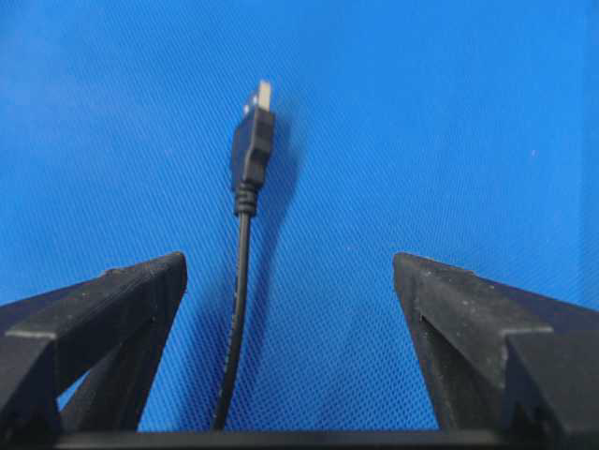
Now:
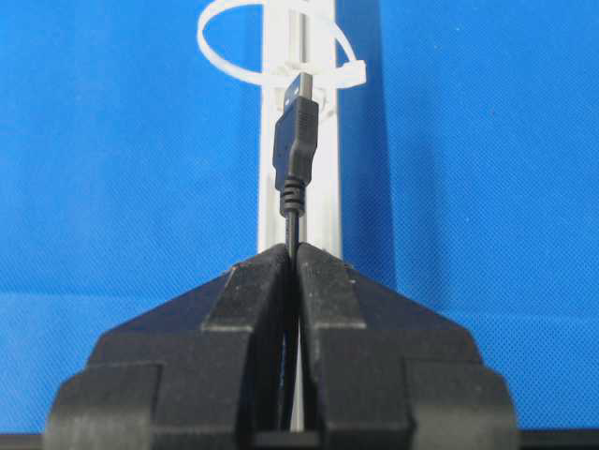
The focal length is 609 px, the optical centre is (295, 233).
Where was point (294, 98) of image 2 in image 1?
moved
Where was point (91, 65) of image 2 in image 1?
[351, 181]
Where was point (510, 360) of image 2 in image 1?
out of view
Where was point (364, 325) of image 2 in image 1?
on the gripper
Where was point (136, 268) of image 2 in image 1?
out of view
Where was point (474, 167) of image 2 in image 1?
out of view
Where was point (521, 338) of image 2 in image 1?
out of view
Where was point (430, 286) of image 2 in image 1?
out of view
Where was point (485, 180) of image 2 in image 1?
out of view
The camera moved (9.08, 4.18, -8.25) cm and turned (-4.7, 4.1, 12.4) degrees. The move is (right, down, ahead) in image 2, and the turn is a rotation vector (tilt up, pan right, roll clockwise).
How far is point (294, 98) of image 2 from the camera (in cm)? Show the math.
Match in image 1: it moved, so can't triangulate
Depth ≈ 17.1 cm
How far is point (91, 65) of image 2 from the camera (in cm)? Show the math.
Match in image 1: (351, 181)
Lens distortion: small
Without the rotation = (351, 181) rotated by (4.7, -4.1, -12.4) degrees = (290, 125)
Shift in x = 290 − 91 = 199 px
Pixels from centre = 290 − 295 = -5 px
Depth = (focal length × move right − pixels from centre × move ahead) / shift = (609 × 9.08 − (-5) × (-8.25)) / 199 = (5529.72 − 41.25) / 199 = 5488.47 / 199 = 27.6 cm
